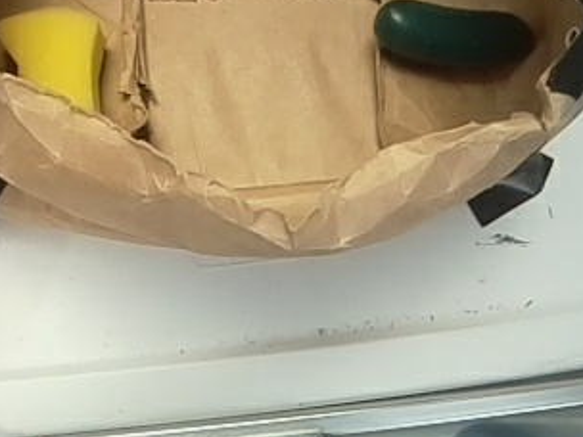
[request] Determine the distance from the paper tray located at (227,202) to the pickle located at (455,31). Tell me briefly.
[reply] Approximately 16.9 centimetres.
[request] What's farther from the viewpoint: the paper tray located at (227,202) or the pickle located at (455,31)? Tell me briefly.
[reply] That would be the pickle.
[request] What is the distance between the camera and the point at (196,169)? Tell me briefly.
[reply] The camera is 27.7 centimetres from the point at (196,169).
[request] Is the point at (29,269) less than 60 centimetres away from where the picture was taken? (yes/no)
[reply] Yes
[request] At what distance from the camera does the point at (555,303) appear? Tell me briefly.
[reply] That's 29.5 centimetres.
[request] What distance is the point at (298,39) from the camera at? Tell me briefly.
[reply] 29.1 centimetres, roughly.
